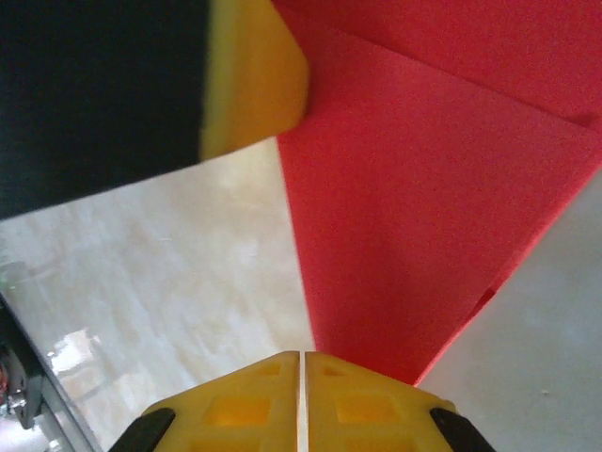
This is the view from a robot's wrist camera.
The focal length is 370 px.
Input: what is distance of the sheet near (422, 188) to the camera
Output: 8.2 centimetres
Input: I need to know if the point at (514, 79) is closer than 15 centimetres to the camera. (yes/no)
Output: yes
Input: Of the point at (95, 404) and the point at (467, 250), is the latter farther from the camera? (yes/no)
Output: no
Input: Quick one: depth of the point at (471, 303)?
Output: 8.0 centimetres
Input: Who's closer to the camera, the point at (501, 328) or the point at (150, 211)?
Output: the point at (501, 328)
